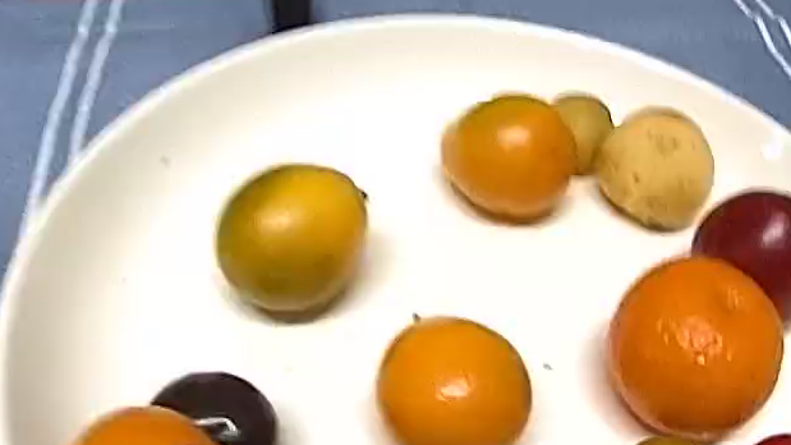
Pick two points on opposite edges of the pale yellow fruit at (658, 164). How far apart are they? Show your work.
True size ~ 3.7 cm
Opposite edges: (626, 216), (687, 118)
Size in the image = sqrt((687 - 626)**2 + (216 - 118)**2) = 115 px
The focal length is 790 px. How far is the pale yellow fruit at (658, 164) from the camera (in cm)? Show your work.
Depth = focal length * true size / size in the image = 790 * 3.7 / 115 = 25.4 cm
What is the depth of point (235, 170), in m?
0.242
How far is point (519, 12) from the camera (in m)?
0.334
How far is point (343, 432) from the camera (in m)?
0.192
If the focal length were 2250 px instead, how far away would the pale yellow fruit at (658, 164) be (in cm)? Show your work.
Depth = focal length * true size / size in the image = 2250 * 3.7 / 115 = 72.4 cm
